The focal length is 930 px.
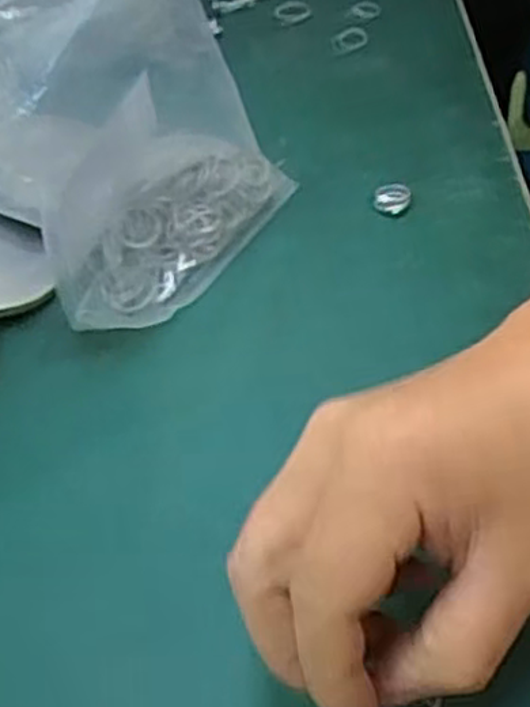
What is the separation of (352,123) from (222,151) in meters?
0.097

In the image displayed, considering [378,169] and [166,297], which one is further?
[378,169]

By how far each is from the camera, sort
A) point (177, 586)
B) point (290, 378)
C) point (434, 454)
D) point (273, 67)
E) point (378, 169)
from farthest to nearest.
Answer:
point (273, 67)
point (378, 169)
point (290, 378)
point (177, 586)
point (434, 454)

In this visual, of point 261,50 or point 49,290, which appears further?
point 261,50

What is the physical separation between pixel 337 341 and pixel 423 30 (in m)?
0.259

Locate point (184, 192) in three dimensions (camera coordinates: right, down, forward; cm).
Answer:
(-3.7, -7.3, 42.2)

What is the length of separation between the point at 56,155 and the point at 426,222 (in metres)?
0.168

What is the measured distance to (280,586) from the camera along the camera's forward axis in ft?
0.793

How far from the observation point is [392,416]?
9.07 inches

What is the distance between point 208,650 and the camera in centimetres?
28.8

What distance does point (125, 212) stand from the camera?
0.410 metres

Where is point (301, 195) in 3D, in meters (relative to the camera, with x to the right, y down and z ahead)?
(0.017, -0.076, 0.450)

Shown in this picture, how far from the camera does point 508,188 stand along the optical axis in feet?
1.456

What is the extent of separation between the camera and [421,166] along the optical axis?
45.4 centimetres

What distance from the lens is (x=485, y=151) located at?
46.0 cm

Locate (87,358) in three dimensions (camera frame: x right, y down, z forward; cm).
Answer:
(-7.3, 0.2, 37.8)

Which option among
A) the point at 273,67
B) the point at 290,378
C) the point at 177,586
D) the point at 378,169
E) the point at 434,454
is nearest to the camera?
the point at 434,454

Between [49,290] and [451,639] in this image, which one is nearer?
[451,639]

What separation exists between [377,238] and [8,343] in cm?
16.9

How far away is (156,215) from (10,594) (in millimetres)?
184

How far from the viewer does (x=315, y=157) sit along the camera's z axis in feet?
1.545

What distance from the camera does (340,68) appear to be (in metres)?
0.536

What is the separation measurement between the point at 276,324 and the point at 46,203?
11.2 cm
